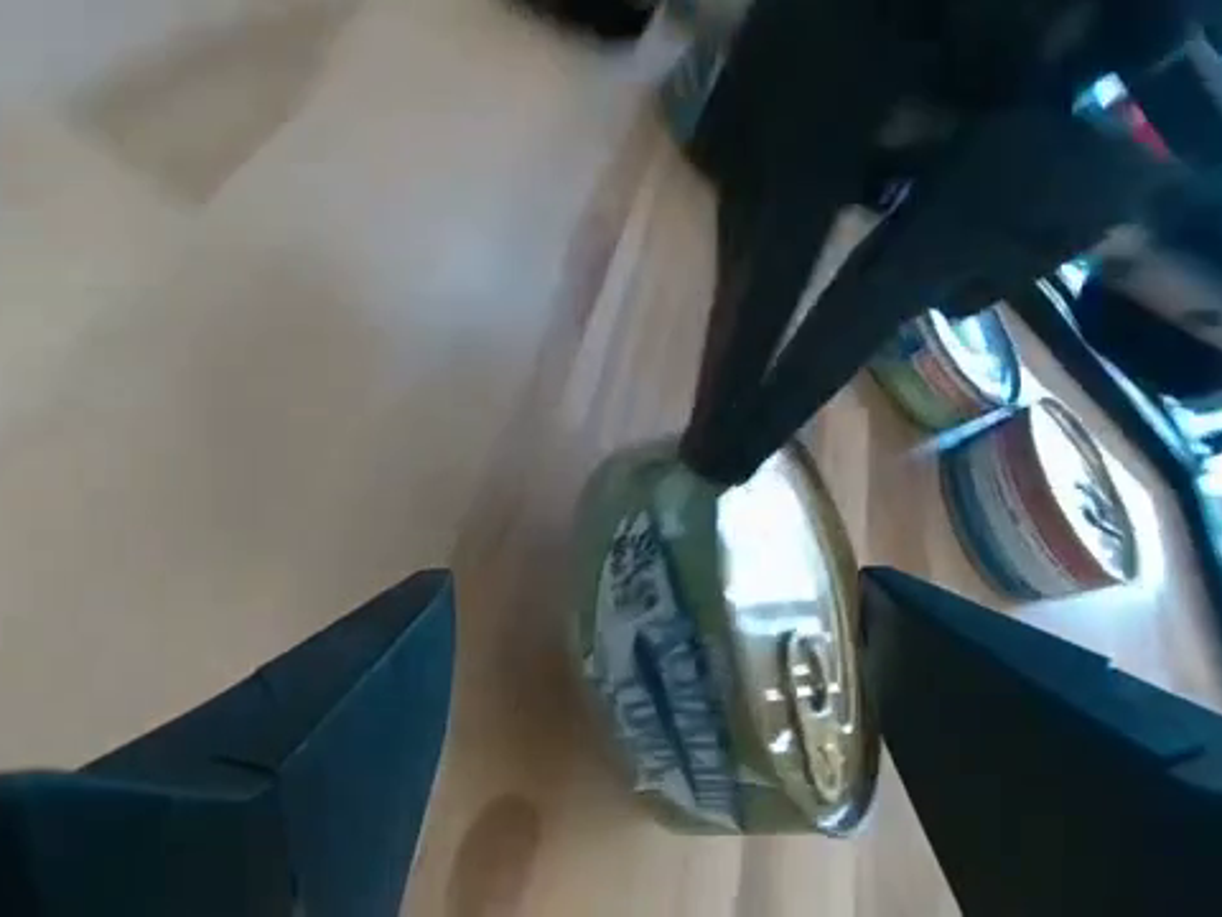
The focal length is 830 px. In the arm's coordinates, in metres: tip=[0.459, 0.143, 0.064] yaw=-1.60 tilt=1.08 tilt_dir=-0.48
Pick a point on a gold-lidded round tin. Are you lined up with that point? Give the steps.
Gold-lidded round tin: pixel (716, 569)
Where the gripper would land, going straight down: (401, 716)
Offset right in the image ≈ 0.021 m
Offset up in the image ≈ 0.015 m
Image right, in the arm's axes = (cos(yaw), sin(yaw)) = (cos(-1.60), sin(-1.60)) = (-0.029, -1.000)
Image up, in the arm's axes = (-sin(yaw), cos(yaw)) = (1.000, -0.029)
Move = offset right × image right + offset up × image up = 0.021 × (-0.029, -1.000) + 0.015 × (1.000, -0.029) = (0.014, -0.021) m
New position = tip + move = (0.459, 0.143) + (0.014, -0.021) = (0.473, 0.122) m
Length of the move = √(0.014² + (-0.021)²) = 0.025 m
Lined up (within 0.02 m)? 0.025 ≥ 0.02, so no
